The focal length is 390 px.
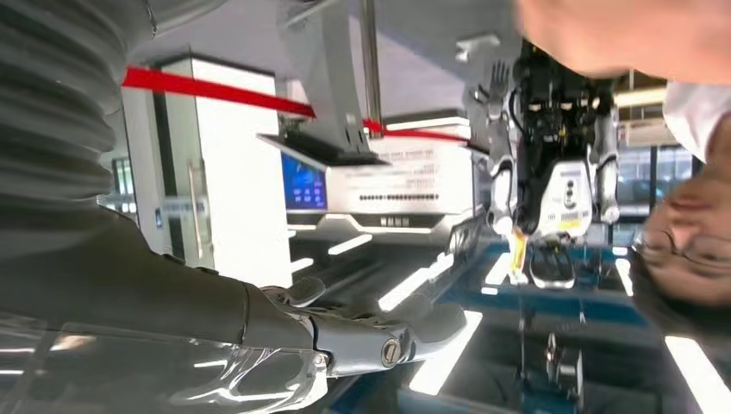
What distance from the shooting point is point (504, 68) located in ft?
6.30
